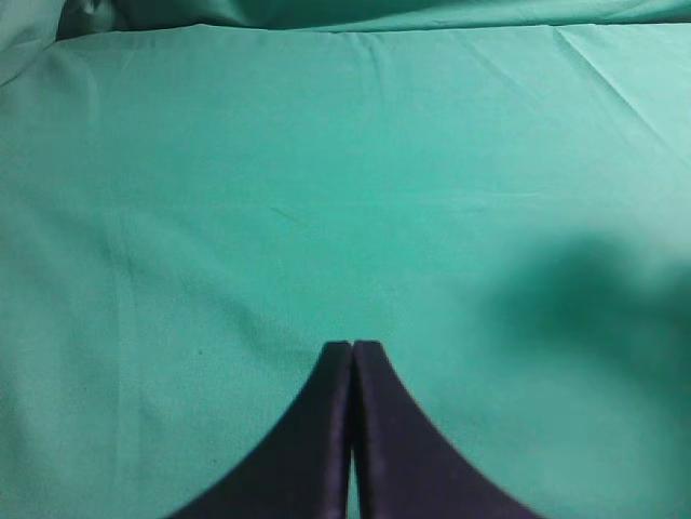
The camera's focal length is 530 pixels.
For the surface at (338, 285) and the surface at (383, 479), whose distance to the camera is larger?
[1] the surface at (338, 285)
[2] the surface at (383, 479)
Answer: 1
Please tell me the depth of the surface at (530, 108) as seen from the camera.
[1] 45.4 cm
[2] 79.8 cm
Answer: 1
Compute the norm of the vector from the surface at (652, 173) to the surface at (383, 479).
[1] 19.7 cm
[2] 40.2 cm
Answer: 2
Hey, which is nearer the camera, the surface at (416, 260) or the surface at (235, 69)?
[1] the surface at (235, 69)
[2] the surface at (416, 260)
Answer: 2
